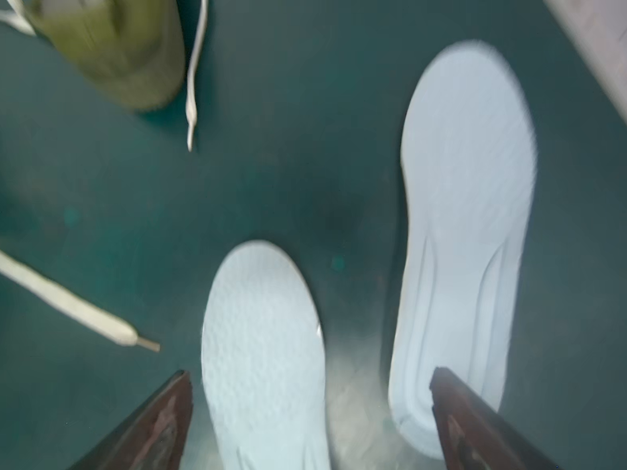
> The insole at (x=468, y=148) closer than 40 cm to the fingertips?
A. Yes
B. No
A
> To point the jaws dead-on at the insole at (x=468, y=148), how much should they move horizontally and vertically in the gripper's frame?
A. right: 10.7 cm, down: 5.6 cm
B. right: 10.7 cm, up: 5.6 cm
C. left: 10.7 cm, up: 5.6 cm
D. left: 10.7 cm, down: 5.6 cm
B
